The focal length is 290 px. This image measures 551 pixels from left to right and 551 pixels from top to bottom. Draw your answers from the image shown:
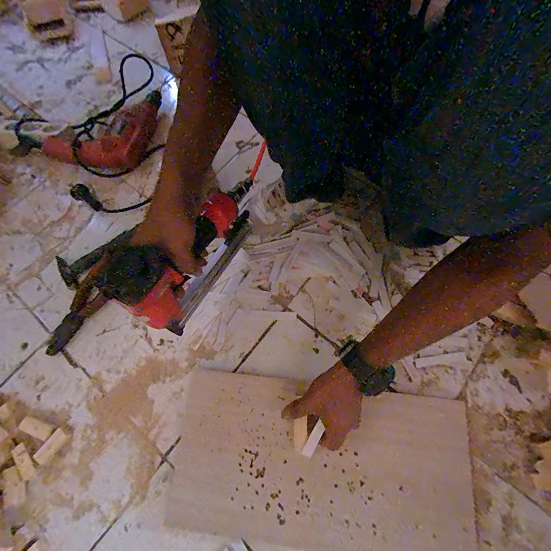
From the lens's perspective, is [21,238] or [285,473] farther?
[21,238]

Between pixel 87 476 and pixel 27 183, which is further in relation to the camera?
pixel 27 183

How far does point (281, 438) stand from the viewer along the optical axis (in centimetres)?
42.5

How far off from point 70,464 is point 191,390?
20.8 centimetres

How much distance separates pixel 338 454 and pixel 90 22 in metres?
1.203

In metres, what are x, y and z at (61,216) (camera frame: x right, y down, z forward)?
(-0.453, -0.125, 0.606)

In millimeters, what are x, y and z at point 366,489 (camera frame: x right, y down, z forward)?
(127, 300, 403)

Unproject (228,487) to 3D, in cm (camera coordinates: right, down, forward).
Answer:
(-6.7, 30.2, 40.9)

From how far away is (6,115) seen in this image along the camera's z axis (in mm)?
644

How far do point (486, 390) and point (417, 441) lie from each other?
143mm

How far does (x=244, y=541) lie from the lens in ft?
1.290

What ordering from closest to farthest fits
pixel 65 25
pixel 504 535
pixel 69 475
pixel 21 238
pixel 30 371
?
pixel 504 535, pixel 69 475, pixel 30 371, pixel 21 238, pixel 65 25

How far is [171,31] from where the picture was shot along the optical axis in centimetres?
63.8

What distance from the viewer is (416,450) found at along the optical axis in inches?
16.83

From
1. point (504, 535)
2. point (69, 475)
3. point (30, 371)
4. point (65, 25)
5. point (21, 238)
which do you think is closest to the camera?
point (504, 535)

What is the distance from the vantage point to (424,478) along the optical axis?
1.359 feet

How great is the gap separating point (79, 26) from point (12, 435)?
1.013 metres

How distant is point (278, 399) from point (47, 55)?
41.07 inches

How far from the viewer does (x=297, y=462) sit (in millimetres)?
415

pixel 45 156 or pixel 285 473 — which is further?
pixel 45 156

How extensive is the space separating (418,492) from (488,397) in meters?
0.184

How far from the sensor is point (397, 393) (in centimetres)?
45.0

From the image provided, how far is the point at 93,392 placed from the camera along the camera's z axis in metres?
0.476
